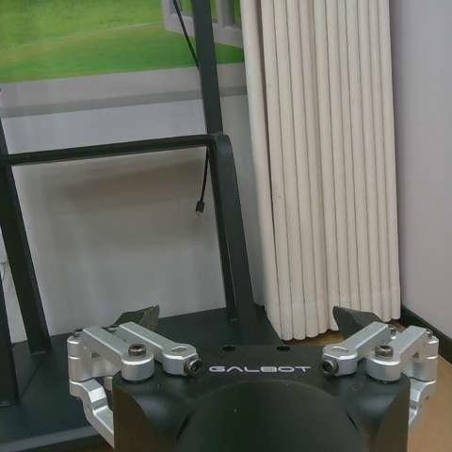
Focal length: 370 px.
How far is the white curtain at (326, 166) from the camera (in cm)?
97.8
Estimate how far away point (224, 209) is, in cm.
81.2
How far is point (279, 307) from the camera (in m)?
0.997
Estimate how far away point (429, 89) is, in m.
0.843
